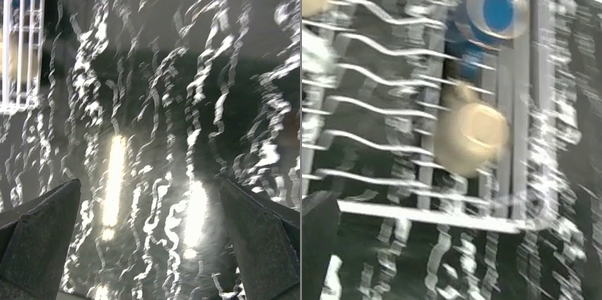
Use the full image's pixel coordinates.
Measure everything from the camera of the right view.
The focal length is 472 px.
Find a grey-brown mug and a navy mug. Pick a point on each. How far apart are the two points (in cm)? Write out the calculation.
Grey-brown mug: pixel (471, 131), depth ≈ 41.2 cm
Navy mug: pixel (496, 12), depth ≈ 43.1 cm
Difference in the image plane ≈ 11.3 cm
Depth difference = 43.1 - 41.2 = 1.9 cm
Distance = √(difference in the image plane² + depth difference²) = √(11.3² + 1.9²) = 11.5 cm
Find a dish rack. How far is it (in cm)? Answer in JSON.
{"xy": [394, 209], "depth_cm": 44.4}
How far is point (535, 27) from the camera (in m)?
0.580
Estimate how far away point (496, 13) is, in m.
0.431
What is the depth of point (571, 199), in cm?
52.4
